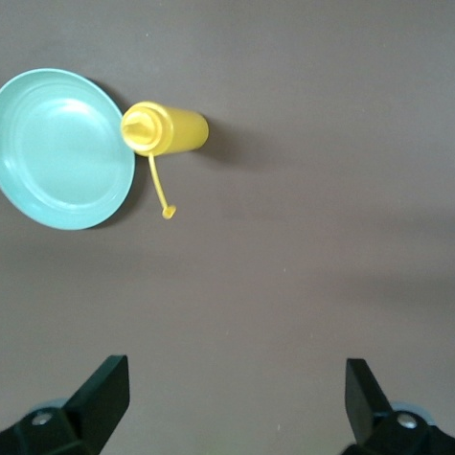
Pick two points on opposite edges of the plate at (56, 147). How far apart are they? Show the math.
True size ≈ 20.1 cm
Opposite edges: (33, 70), (83, 228)
Size in the image = √((83 − 33)² + (228 − 70)²) = 166 px
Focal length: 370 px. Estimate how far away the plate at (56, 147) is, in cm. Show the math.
Distance = focal length × true size ÷ size in the image = 370 × 20.1 ÷ 166 = 44.8 cm
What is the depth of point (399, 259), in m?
0.472
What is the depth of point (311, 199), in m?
0.464
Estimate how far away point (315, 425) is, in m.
0.555
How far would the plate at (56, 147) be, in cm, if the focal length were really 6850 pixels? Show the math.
Distance = focal length × true size ÷ size in the image = 6850 × 20.1 ÷ 166 = 829.4 cm
